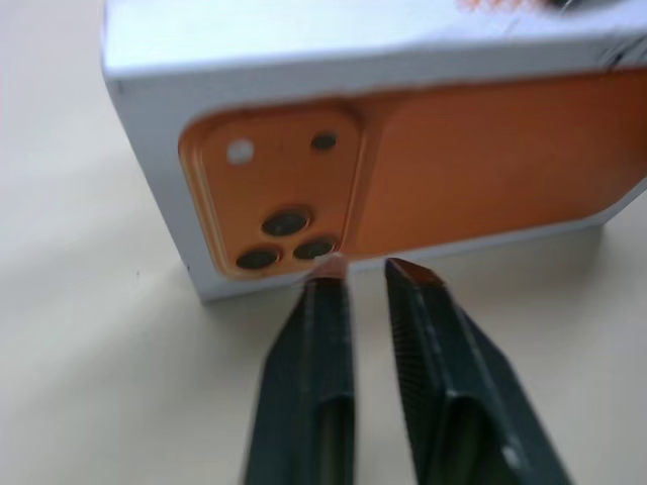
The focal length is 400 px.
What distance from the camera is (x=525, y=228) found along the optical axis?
153 millimetres

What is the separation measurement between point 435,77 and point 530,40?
0.020 meters

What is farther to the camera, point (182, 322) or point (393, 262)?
point (182, 322)

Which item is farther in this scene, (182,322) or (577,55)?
(182,322)

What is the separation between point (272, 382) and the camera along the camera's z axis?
6.3cm

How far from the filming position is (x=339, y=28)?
0.077 metres

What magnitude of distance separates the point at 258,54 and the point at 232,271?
0.234ft

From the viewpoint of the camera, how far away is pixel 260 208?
0.104 metres

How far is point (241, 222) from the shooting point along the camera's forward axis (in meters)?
0.108

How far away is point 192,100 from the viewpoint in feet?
0.247

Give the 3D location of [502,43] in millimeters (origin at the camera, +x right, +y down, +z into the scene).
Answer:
(36, -40, 80)

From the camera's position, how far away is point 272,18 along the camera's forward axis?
0.077 m

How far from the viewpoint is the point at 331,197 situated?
10.7 centimetres

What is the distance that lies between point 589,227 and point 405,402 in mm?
140

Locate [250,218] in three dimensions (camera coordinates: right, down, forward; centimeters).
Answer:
(-2.0, -0.7, 10.7)

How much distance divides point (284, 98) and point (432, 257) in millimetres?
93

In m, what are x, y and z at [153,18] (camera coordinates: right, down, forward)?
(-0.033, -0.043, 0.075)

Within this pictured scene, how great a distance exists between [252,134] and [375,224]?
0.054 metres

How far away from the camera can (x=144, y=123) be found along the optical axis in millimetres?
77

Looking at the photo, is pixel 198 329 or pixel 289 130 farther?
pixel 198 329
